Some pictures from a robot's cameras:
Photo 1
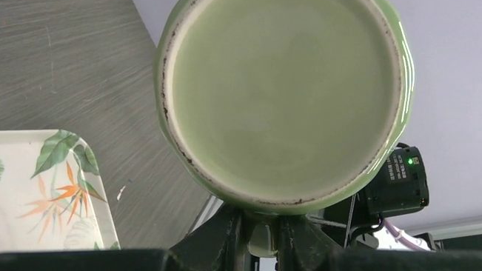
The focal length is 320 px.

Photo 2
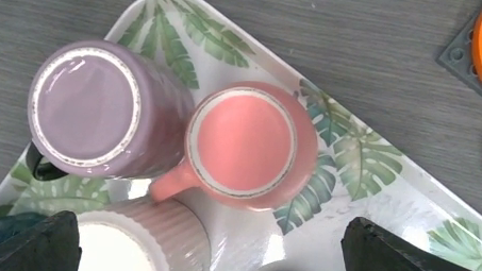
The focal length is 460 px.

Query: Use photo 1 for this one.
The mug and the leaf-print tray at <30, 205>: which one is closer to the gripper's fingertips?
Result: mug
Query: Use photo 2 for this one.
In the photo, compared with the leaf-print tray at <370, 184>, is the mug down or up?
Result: up
